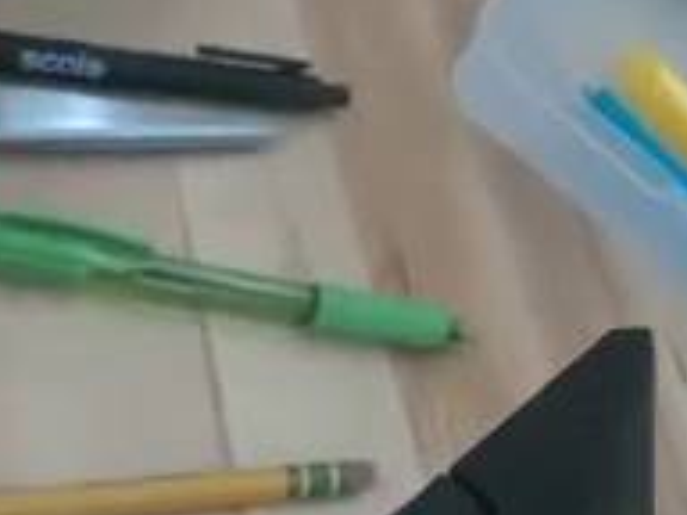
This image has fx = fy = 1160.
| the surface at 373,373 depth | 30 cm |
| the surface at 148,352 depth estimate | 28 cm |
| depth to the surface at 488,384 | 31 cm |
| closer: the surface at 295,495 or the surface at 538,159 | the surface at 295,495 |
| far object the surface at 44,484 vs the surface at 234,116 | the surface at 234,116 |
